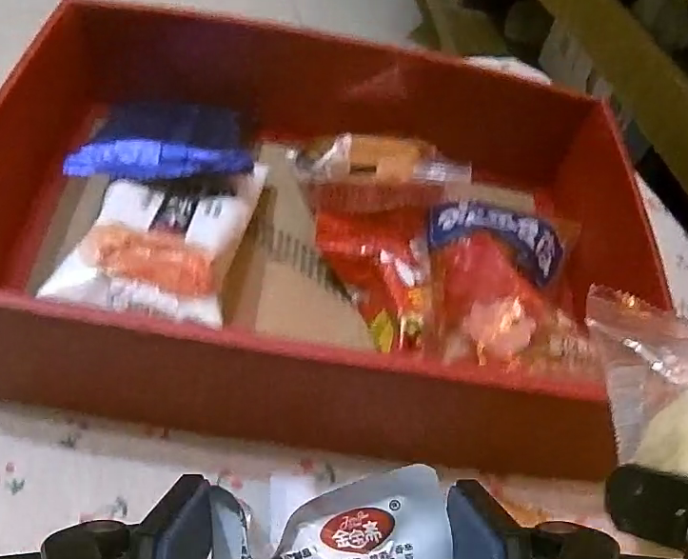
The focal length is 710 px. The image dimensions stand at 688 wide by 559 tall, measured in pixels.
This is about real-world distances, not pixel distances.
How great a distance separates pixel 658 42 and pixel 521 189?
0.783 feet

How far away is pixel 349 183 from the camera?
11.79 inches

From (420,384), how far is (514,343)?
0.199ft

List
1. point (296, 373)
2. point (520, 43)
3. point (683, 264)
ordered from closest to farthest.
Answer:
point (296, 373), point (683, 264), point (520, 43)

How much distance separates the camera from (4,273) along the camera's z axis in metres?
0.278

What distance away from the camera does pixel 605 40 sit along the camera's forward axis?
53.9cm

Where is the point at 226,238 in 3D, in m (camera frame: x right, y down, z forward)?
(-0.045, -0.016, 0.274)

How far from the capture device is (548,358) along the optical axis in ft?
0.885

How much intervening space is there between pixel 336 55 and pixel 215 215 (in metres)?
0.113

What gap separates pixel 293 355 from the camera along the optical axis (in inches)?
8.51

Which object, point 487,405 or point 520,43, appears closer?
point 487,405

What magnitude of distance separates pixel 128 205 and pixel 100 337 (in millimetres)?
71

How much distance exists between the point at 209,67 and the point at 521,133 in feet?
0.545

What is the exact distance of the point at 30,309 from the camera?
0.204 metres

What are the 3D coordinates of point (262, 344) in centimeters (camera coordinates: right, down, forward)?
(-2.5, 2.0, 21.5)

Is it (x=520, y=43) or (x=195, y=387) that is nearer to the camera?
(x=195, y=387)

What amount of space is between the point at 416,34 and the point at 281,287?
0.831m

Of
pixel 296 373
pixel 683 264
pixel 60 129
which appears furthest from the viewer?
pixel 683 264

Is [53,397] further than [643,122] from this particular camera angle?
No

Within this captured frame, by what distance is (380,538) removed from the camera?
137mm

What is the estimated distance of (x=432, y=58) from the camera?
1.106ft

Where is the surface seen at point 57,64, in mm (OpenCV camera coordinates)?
(-135, -104, 308)

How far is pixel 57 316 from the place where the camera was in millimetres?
206
